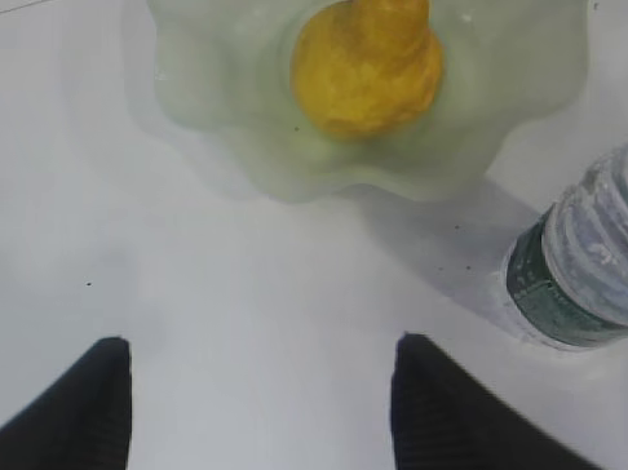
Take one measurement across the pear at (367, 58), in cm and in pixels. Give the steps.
Actual size: about 6.8 cm
Endpoints: (339, 1), (401, 126)
Size in pixels = sqrt((401 - 339)^2 + (126 - 1)^2) = 140 px
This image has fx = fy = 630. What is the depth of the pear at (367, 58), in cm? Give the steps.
Depth = focal length * actual size / size in pixels = 630 * 6.8 / 140 = 30.6 cm
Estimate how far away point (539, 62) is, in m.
0.310
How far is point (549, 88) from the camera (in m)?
0.297
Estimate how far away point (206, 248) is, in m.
0.339
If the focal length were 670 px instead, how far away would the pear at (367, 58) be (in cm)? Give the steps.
Depth = focal length * actual size / size in pixels = 670 * 6.8 / 140 = 32.5 cm
